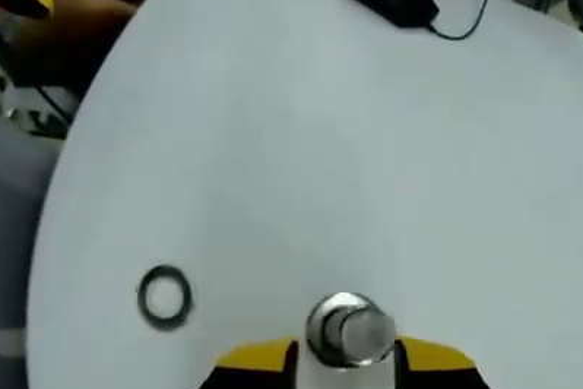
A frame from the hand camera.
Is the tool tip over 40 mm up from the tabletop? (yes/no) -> No.
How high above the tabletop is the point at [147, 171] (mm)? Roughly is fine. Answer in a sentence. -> It's 0 mm up.
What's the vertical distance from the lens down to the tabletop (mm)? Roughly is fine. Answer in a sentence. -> It's 159 mm up.
